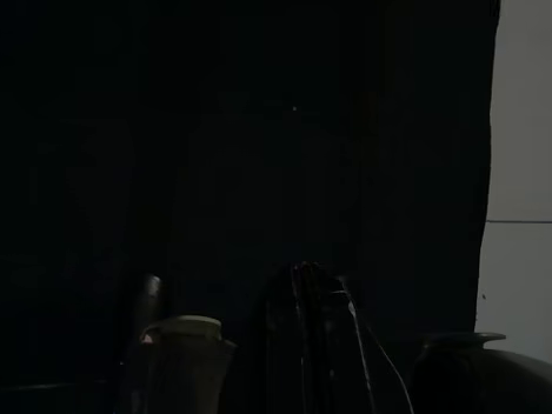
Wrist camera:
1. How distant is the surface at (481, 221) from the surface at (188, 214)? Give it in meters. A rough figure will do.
My estimate is 0.47 meters.
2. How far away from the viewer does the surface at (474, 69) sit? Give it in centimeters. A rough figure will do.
About 74 centimeters.
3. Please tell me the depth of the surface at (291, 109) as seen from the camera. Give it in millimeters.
Estimated at 645 millimeters.
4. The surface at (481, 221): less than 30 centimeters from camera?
no
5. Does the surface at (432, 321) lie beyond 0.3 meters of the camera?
yes
